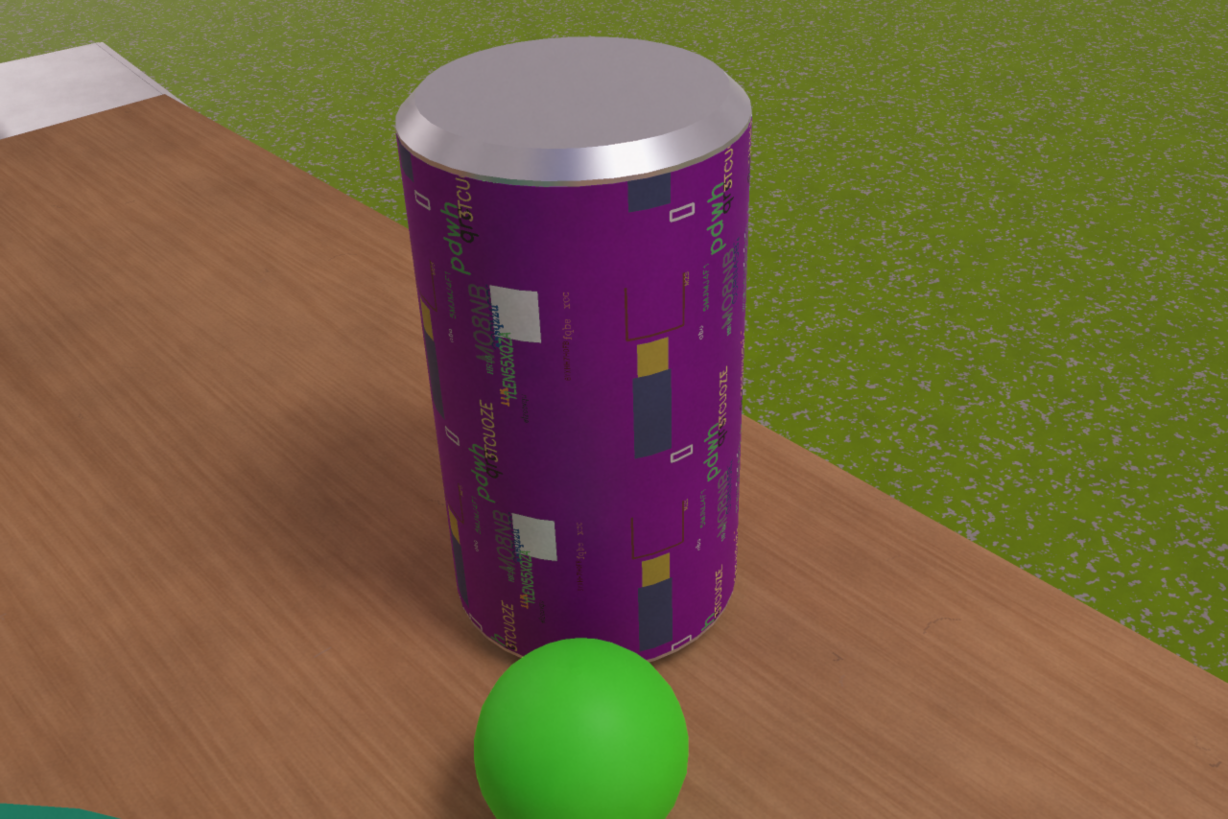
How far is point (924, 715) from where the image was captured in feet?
0.858

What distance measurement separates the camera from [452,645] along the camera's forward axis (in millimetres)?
283

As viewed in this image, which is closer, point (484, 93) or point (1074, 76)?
point (484, 93)

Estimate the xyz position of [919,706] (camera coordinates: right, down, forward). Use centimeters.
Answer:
(6.5, 6.3, 26.4)

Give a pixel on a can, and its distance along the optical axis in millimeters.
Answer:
(584,333), 221 millimeters

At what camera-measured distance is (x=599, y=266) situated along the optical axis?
0.214 m

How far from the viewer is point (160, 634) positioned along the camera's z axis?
288 mm

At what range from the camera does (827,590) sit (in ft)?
0.965

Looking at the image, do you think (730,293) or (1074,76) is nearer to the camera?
(730,293)

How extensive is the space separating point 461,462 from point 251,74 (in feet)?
10.094

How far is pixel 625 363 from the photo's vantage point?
0.743ft

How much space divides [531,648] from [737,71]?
2.878 metres

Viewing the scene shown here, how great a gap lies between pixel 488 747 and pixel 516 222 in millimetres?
92

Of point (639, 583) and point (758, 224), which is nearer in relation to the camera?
point (639, 583)

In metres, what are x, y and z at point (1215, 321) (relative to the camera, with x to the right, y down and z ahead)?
(0.954, -0.139, 1.981)

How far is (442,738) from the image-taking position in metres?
0.260

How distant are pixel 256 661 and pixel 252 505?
5.8cm

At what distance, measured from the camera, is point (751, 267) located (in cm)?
217.8
